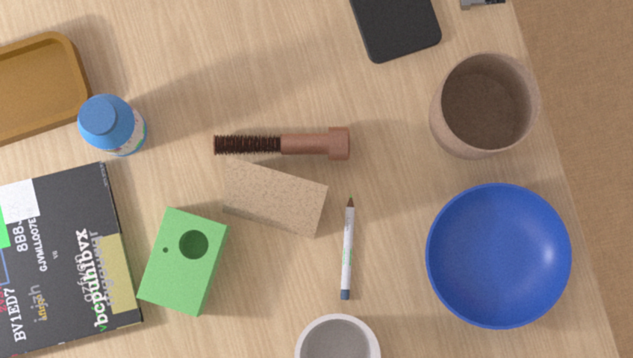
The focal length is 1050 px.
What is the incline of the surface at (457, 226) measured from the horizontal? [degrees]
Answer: roughly 29°
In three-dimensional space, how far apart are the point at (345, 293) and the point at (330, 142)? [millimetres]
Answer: roughly 137 millimetres
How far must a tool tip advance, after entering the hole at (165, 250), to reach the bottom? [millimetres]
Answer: roughly 4 millimetres
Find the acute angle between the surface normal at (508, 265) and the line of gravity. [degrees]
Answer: roughly 0°
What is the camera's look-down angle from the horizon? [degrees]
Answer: roughly 86°
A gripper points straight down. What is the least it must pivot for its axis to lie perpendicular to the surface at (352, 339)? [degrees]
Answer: roughly 0°
